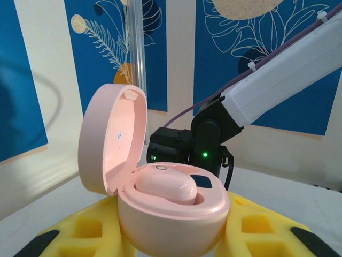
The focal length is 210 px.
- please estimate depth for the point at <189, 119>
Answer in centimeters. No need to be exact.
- Approximately 81 cm
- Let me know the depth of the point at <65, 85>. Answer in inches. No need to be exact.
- Approximately 23 in
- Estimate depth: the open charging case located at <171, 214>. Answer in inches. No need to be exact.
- Approximately 3 in
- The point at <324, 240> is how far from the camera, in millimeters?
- Approximately 420 mm
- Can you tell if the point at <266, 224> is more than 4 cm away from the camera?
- Yes
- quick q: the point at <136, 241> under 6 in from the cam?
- Yes
